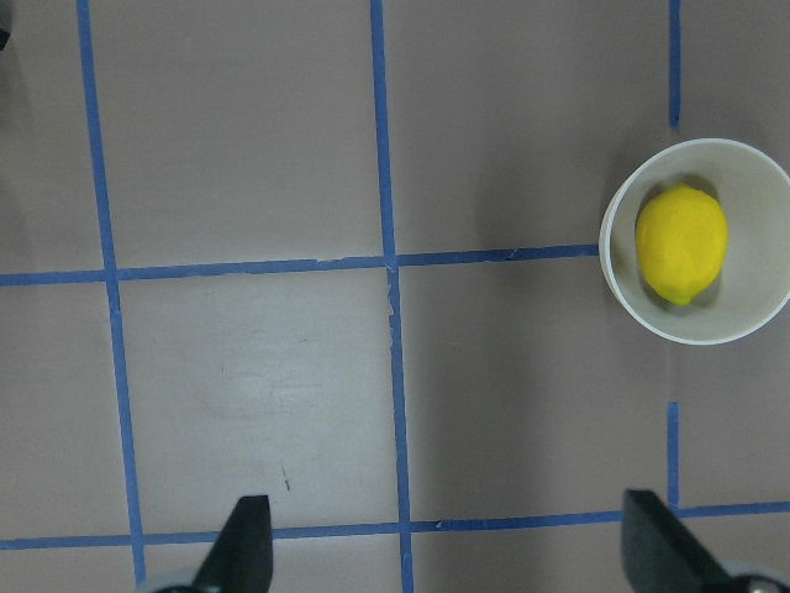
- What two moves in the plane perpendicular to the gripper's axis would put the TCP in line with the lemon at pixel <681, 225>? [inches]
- Right by 7.8 in / up by 3.2 in
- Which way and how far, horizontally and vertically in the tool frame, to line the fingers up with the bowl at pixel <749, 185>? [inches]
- Right by 10.0 in / up by 4.4 in
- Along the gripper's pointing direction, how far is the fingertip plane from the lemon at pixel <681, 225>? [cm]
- 28.0 cm
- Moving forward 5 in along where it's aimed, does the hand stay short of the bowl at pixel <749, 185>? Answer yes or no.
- Yes
